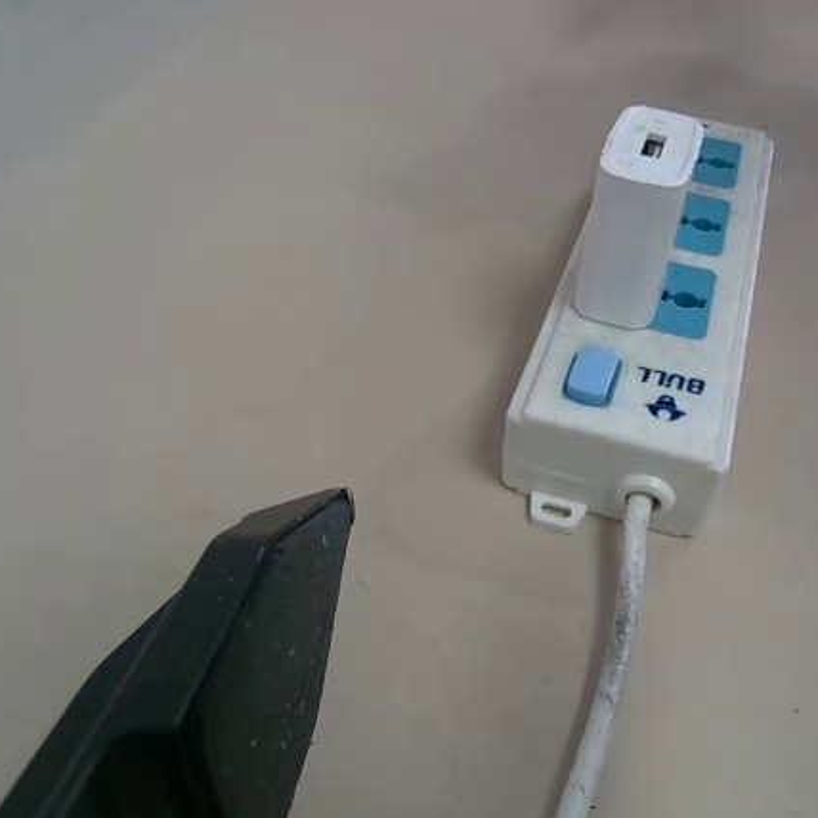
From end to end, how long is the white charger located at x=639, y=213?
around 5.5 centimetres
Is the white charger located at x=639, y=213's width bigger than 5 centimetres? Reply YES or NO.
NO
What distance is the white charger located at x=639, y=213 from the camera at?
around 18.0 centimetres
